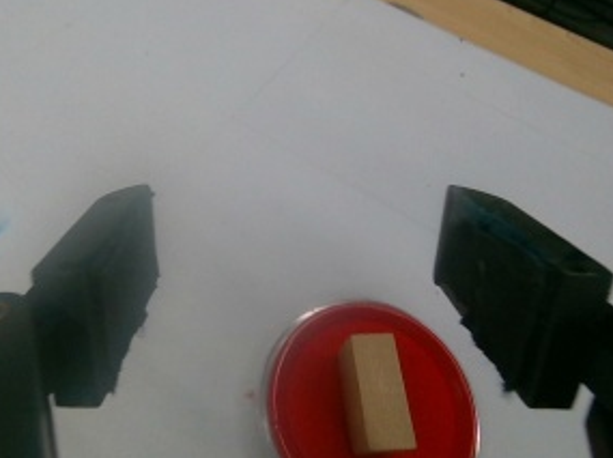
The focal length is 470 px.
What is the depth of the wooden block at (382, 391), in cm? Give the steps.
Actual span ≈ 2.0 cm
Opposite edges: (345, 398), (404, 388)
Span in the image = sqrt((404 - 345)^2 + (398 - 388)^2) = 60 px
Depth = focal length * actual span / span in the image = 470 * 2.0 / 60 = 15.7 cm
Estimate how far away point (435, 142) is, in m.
0.255
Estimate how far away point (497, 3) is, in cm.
36.2
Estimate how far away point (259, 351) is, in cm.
18.6
